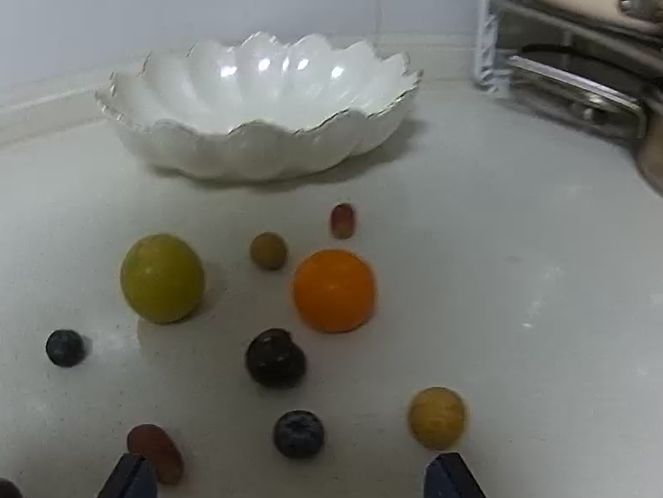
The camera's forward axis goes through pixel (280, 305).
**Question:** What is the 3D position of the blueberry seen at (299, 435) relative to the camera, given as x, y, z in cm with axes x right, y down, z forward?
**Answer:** [0.4, 4.9, 21.9]

